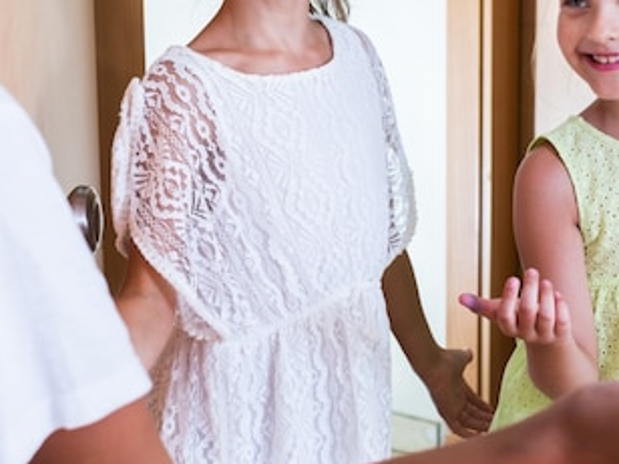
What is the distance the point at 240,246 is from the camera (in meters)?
1.13

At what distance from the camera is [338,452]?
1.18 m

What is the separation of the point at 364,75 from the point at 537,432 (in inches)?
29.8

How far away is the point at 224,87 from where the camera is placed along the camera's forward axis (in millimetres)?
1137

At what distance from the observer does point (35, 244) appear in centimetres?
45

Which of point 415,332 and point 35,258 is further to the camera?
point 415,332

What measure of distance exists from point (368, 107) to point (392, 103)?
2cm

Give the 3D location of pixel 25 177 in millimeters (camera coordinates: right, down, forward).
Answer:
(-99, -19, 456)

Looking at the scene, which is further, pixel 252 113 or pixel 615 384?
pixel 252 113

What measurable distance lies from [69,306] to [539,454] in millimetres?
177

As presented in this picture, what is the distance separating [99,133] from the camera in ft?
4.31

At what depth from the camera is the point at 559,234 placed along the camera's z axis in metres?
1.08

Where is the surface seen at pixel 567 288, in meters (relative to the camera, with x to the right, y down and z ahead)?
(0.21, 0.04, 1.07)

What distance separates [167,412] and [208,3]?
0.39m

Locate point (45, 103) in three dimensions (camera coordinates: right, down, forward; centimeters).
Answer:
(-23, -11, 116)

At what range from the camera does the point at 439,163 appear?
1185 mm

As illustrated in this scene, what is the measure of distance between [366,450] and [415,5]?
397mm

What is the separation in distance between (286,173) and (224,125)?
0.07 metres

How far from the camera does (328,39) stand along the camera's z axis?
1.22m

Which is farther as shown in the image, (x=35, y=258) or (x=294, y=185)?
(x=294, y=185)

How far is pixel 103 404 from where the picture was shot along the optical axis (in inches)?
18.2
